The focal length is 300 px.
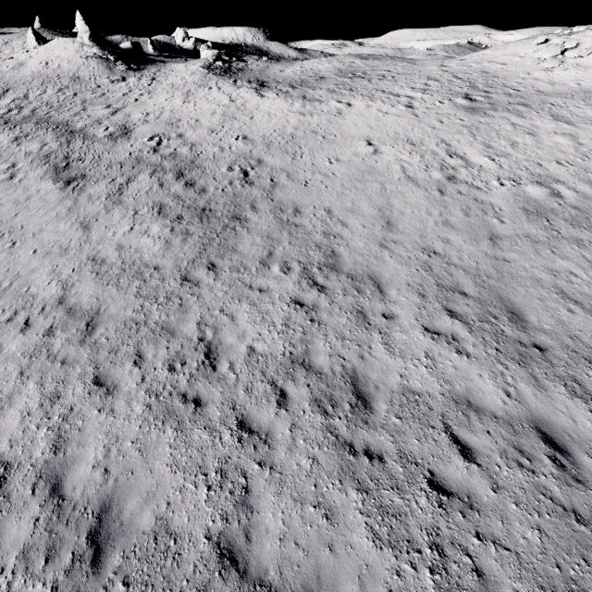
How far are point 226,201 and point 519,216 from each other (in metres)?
13.2

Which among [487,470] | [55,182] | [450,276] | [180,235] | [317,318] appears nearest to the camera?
[487,470]

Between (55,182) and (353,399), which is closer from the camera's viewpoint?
(353,399)

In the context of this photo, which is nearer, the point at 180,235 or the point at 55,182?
the point at 180,235

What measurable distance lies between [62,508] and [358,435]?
599 centimetres

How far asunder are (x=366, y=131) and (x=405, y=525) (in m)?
21.3

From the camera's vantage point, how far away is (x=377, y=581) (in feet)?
15.8

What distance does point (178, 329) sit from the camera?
8883 mm

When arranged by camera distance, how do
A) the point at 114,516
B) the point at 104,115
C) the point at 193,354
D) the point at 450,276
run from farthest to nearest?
the point at 104,115
the point at 450,276
the point at 193,354
the point at 114,516

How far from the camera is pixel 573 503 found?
5.54 meters

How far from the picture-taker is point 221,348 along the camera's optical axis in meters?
8.37

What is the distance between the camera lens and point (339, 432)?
6605 millimetres

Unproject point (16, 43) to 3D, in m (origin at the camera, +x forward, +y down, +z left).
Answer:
(46.78, -39.98, 44.22)

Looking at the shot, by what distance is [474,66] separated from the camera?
28531mm

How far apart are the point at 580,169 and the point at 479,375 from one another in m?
15.0

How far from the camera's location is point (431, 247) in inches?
458

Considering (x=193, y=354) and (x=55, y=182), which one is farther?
(x=55, y=182)

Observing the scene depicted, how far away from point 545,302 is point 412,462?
7235 mm

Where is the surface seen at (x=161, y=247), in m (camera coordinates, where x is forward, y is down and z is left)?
(11.70, -1.92, 5.32)

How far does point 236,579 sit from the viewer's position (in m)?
4.86

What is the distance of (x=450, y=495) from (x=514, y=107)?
1024 inches

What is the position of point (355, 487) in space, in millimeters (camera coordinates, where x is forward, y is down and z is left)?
(5805, 3764, -1170)

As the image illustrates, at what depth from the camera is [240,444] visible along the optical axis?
6426 millimetres
